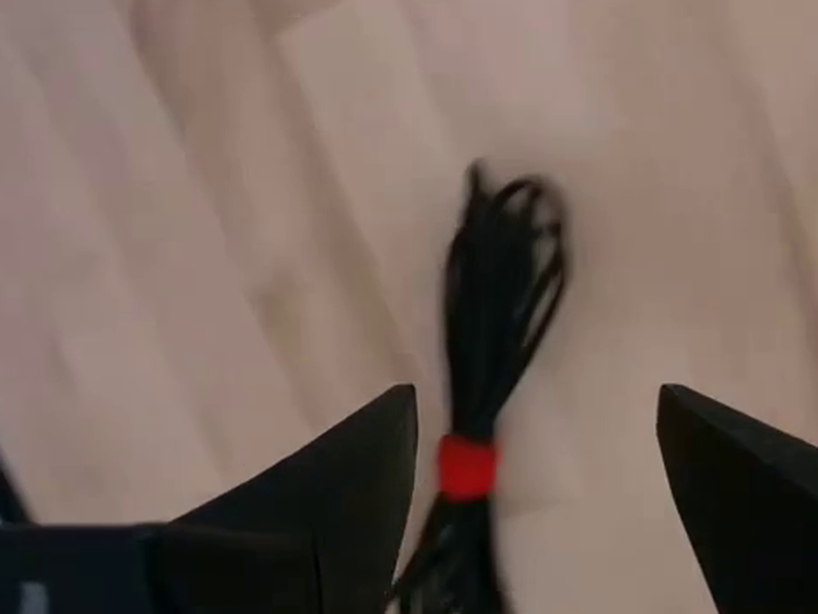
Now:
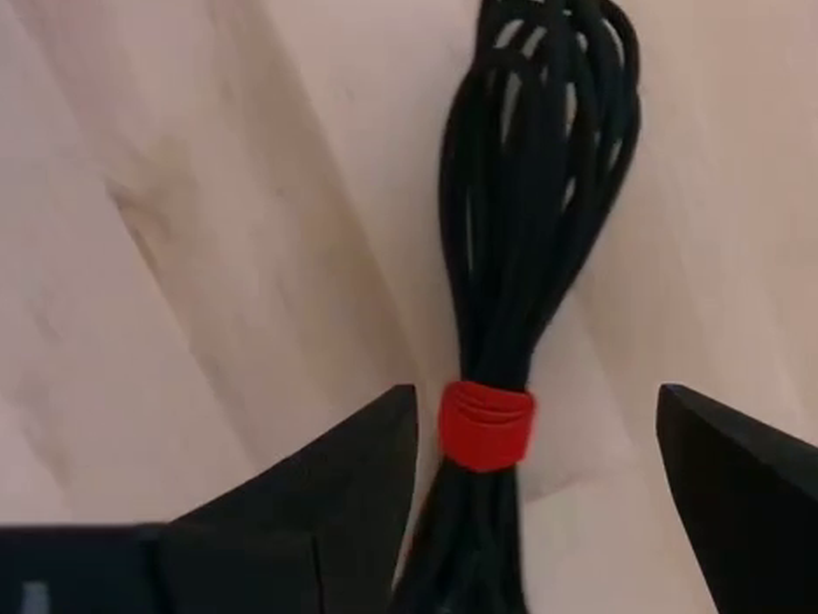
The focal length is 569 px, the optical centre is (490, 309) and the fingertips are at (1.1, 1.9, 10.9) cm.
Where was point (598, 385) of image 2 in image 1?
[553, 440]
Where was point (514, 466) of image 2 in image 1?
[486, 495]
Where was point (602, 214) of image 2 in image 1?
[546, 322]
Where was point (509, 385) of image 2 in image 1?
[481, 439]
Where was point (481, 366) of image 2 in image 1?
[463, 423]
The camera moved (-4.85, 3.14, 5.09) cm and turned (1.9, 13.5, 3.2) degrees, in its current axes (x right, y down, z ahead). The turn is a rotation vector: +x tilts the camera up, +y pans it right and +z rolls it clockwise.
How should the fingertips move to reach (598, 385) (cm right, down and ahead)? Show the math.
Match in image 1: (553, 440)
Lens distortion: small
Without the rotation = (553, 440) rotated by (-1.9, -13.5, -3.2) degrees = (426, 460)
Parallax in x = 426 - 598 = -172 px
Pixels from centre = 426 - 490 = -64 px
Depth = (focal length * move right - pixels from centre * move ahead) / parallax = (569 * (-4.85) - (-64) * 5.09) / (-172) = (-2759.65 - (-325.76)) / (-172) = -2433.89 / (-172) = 14.2 cm
Right of the camera = (x - centre x) * depth / focal length = (598 - 490) * 14.2 / 569 = 2.7 cm
Down from the camera = (y - centre y) * depth / focal length = (385 - 309) * 14.2 / 569 = 1.9 cm
From the fingertips = (right, down, depth) - fingertips = (2.7, 1.9, 14.2) - (1.1, 1.9, 10.9) = (1.6, 0.0, 3.3) cm
Between the fingers? no
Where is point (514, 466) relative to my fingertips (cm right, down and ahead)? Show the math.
Match in image 1: (486, 495)
Lens distortion: small
Without the rotation = (486, 495) rotated by (-1.9, -13.5, -3.2) degrees = (360, 526)
Parallax in x = 360 - 514 = -154 px
Pixels from centre = 360 - 490 = -130 px
Depth = (focal length * move right - pixels from centre * move ahead) / parallax = (569 * (-4.85) - (-130) * 5.09) / (-154) = (-2759.65 - (-661.7)) / (-154) = -2097.95 / (-154) = 13.6 cm
Right of the camera = (x - centre x) * depth / focal length = (514 - 490) * 13.6 / 569 = 0.6 cm
Down from the camera = (y - centre y) * depth / focal length = (466 - 309) * 13.6 / 569 = 3.8 cm
From the fingertips = (right, down, depth) - fingertips = (0.6, 3.8, 13.6) - (1.1, 1.9, 10.9) = (-0.5, 1.9, 2.7) cm
Between the fingers? no
